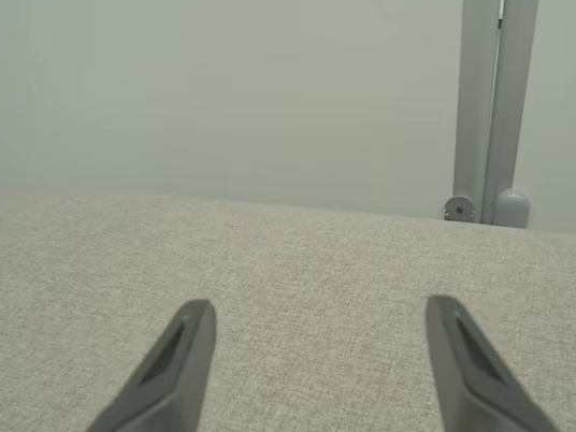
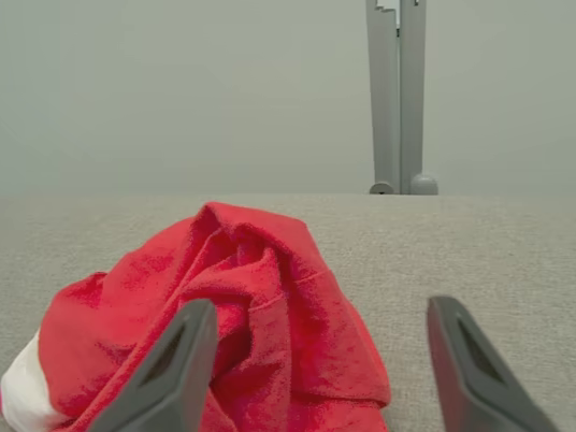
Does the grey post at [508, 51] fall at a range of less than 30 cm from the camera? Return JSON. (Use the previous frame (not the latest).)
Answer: {"result": false}
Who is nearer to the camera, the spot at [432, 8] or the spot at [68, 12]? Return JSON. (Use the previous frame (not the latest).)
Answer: {"result": "spot at [432, 8]"}
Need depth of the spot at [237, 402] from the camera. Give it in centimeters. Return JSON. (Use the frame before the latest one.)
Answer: {"result_cm": 21.6}
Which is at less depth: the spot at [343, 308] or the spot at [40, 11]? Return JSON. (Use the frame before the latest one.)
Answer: {"result": "spot at [343, 308]"}
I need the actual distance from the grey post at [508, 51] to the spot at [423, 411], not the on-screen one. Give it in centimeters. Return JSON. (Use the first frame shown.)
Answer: {"result_cm": 47.3}
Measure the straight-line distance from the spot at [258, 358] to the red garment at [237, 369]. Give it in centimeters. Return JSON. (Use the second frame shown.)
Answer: {"result_cm": 0.9}
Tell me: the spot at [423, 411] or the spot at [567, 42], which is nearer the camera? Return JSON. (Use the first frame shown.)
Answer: {"result": "spot at [423, 411]"}
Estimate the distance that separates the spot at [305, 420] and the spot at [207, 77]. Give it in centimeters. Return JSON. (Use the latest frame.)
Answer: {"result_cm": 65.1}
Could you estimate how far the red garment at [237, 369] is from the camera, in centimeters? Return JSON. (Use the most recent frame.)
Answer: {"result_cm": 18.6}
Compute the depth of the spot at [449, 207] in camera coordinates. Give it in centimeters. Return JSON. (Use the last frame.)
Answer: {"result_cm": 43.5}
